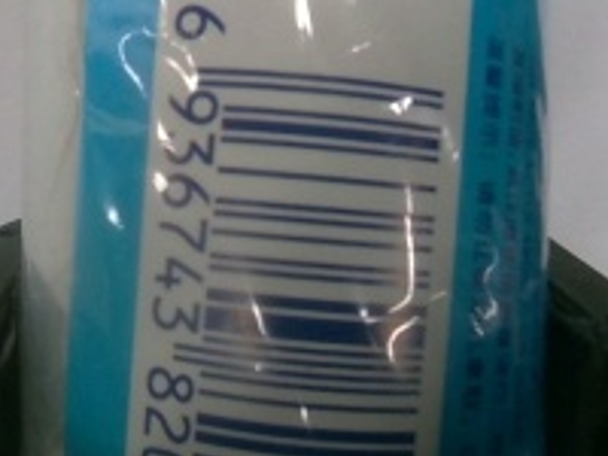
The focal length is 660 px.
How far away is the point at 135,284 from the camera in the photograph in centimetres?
5.0

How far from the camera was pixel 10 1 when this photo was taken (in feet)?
0.454

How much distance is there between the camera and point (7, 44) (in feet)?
0.455

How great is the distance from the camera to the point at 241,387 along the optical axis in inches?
1.94

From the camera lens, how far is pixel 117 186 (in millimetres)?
50

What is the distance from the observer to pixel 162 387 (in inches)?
1.96

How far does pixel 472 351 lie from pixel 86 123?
35 mm

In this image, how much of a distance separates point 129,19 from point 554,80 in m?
0.155

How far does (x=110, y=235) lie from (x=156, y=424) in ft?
0.049

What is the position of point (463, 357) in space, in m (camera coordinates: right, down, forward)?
(0.012, 0.010, 0.054)

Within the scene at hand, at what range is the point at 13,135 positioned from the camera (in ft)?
0.459

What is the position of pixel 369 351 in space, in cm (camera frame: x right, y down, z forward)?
(0.5, 0.9, 5.1)

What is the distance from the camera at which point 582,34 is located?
18.3 cm

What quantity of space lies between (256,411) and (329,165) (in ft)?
0.062

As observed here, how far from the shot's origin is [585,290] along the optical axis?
0.075 meters

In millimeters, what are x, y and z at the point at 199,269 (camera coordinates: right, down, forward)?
(-8, 3, 49)

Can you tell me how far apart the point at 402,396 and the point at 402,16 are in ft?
0.093
